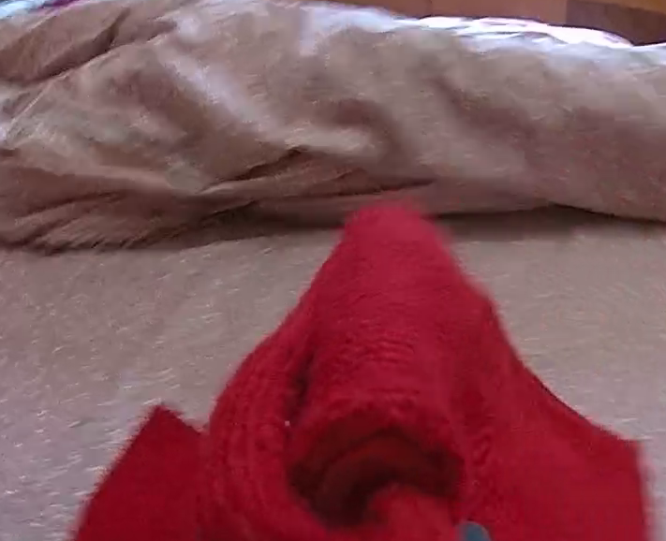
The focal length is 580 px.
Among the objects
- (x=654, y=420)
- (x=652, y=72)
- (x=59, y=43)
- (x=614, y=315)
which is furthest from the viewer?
(x=59, y=43)

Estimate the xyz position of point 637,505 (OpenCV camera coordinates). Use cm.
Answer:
(16.8, 12.5, 26.4)

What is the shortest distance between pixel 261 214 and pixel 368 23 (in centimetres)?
21.7

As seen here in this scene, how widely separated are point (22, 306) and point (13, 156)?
0.576 feet

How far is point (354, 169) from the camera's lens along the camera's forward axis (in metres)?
0.49

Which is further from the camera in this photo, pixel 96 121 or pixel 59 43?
pixel 59 43

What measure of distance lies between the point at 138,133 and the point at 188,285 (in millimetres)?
165

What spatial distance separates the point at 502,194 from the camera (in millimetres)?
494

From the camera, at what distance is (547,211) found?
56.1cm

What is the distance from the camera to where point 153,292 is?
0.49 meters

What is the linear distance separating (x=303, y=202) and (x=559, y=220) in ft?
0.84

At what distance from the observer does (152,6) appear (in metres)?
0.76

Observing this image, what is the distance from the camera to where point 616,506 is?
26.3cm

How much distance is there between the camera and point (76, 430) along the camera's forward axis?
35.1 centimetres

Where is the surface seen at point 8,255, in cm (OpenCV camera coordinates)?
(-36.0, -2.3, 56.8)

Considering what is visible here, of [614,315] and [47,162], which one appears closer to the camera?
[614,315]

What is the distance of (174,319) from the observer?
453 millimetres

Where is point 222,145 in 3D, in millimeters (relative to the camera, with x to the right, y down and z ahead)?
(-99, -113, 503)

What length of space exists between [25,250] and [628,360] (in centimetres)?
59.7

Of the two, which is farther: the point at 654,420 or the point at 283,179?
the point at 283,179

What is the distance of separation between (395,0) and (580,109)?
69.87 inches

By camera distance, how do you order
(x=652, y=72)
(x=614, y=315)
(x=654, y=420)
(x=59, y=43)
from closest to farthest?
1. (x=654, y=420)
2. (x=614, y=315)
3. (x=652, y=72)
4. (x=59, y=43)

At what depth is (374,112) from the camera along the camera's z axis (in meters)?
0.48
